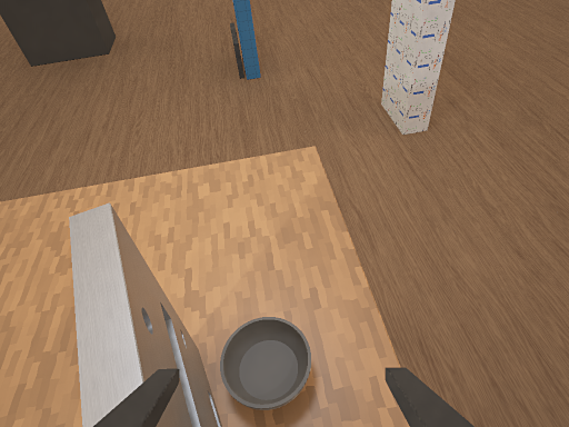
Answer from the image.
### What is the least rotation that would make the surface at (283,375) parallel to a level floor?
0 deg

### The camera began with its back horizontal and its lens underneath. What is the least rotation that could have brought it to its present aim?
44 deg

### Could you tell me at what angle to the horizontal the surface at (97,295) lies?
0 deg

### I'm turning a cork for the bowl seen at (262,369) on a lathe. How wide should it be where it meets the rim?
7.9cm

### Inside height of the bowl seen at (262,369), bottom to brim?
2.3cm

